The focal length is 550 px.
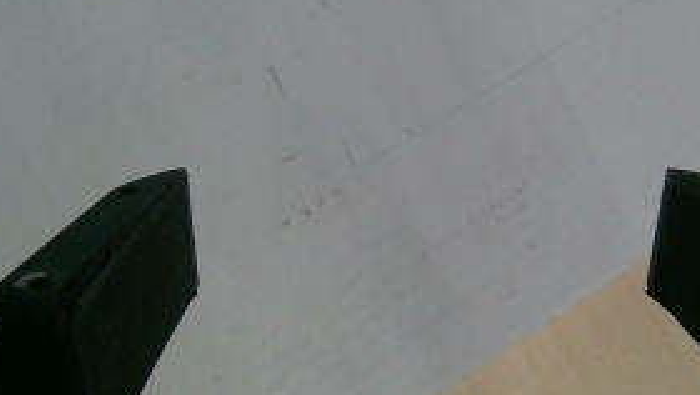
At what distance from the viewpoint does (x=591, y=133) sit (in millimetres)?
280

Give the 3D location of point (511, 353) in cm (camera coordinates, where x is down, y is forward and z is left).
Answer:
(8.0, 28.2, -8.3)

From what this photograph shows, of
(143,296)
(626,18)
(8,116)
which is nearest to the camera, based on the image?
(143,296)

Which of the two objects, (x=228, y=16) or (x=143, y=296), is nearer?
(x=143, y=296)

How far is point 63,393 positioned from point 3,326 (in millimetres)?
10

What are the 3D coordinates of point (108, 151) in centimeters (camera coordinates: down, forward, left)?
(-2.2, 26.0, 11.4)

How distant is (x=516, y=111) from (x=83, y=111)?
8.34 inches

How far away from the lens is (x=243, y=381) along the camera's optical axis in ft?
0.888

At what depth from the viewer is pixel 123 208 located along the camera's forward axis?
0.082m

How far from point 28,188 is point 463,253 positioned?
8.29 inches

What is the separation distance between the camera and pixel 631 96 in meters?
0.281

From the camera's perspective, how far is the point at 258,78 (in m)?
0.264

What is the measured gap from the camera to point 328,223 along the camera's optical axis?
0.886ft

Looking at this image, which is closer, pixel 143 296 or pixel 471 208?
pixel 143 296

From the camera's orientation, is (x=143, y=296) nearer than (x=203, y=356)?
Yes

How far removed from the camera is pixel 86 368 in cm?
6.7

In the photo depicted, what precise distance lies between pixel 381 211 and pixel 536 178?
83 mm

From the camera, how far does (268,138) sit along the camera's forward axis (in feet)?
0.871

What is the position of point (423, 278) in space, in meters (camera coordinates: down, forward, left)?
(0.041, 0.276, -0.037)

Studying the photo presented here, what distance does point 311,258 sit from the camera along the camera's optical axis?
270mm

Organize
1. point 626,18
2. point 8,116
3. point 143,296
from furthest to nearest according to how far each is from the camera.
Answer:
point 626,18
point 8,116
point 143,296

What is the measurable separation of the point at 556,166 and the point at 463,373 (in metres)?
0.117
